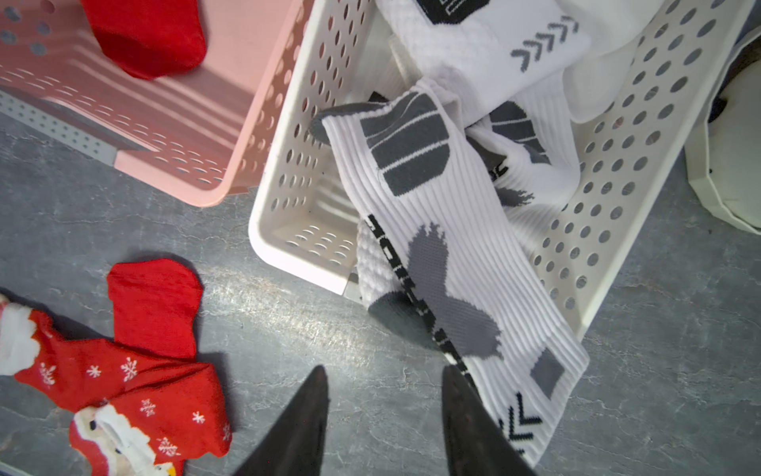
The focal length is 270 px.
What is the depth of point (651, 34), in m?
0.186
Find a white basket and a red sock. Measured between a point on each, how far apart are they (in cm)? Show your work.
White basket: at (302, 227), depth ≈ 20.5 cm
Red sock: at (149, 33), depth ≈ 20.8 cm
Difference in the image plane ≈ 18.6 cm
Depth difference = 20.8 - 20.5 = 0.3 cm
Total distance = sqrt(difference in the image plane^2 + depth difference^2) = sqrt(18.6^2 + 0.3^2) = 18.6 cm
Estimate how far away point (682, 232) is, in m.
0.237
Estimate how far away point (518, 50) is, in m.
0.164
